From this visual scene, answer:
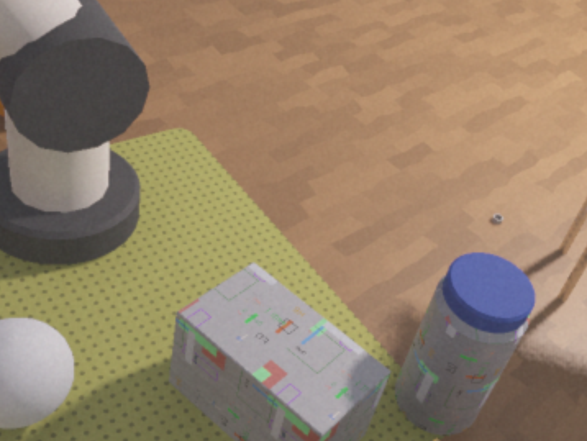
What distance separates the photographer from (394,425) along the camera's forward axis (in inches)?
22.29

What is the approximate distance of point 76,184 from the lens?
1.990 feet

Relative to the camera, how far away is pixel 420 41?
3.212 feet

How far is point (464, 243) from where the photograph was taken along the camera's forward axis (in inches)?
28.37

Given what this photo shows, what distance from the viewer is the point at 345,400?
48.4cm

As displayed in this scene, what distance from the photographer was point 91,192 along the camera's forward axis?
0.621 meters

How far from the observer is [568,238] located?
721 mm

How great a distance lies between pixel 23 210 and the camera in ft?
2.017

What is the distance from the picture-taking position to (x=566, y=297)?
67.9cm

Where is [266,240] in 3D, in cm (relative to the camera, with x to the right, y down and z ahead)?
(-2.1, 1.7, 68.2)
